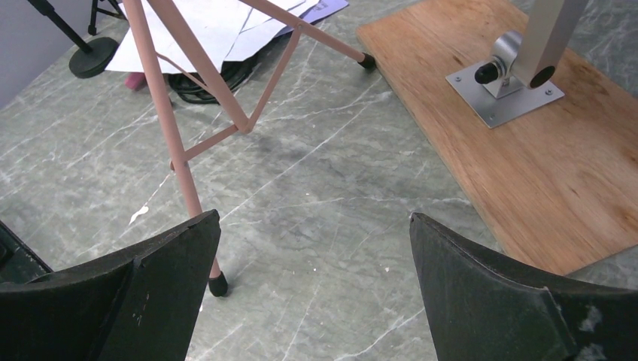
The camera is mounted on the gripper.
Question: depth from camera for the surface at x=600, y=274
Answer: Roughly 11.7 inches.

Question: Give me the difference in range between the surface at x=499, y=130 and the surface at x=472, y=277, the first being farther.
Answer: Roughly 11.8 inches.

Question: Seen from the camera, which is farther off, the surface at x=466, y=311 or the surface at x=482, y=131?
Answer: The surface at x=482, y=131.

Question: Estimate the true distance between the surface at x=181, y=338 and the surface at x=600, y=274.
Answer: Roughly 14.0 inches.

Question: From the camera, how far is the surface at x=395, y=236?
Answer: Roughly 14.2 inches.

Question: So how far away from us is the surface at x=181, y=338 in this picture?
Answer: Roughly 4.4 inches.

